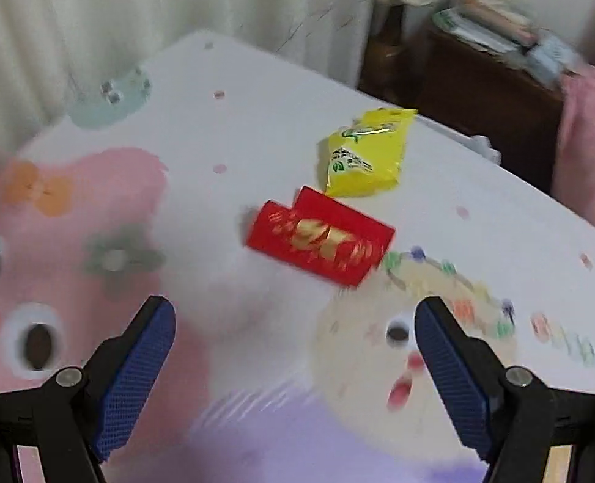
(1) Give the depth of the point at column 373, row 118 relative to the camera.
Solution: 39.7 cm
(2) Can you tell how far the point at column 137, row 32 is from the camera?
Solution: 44.0 cm
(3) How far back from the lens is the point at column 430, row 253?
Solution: 35.2 cm
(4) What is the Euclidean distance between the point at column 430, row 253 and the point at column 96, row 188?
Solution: 35.7 cm
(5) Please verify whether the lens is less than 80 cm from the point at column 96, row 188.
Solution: Yes
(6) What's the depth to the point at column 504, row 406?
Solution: 7.1 cm
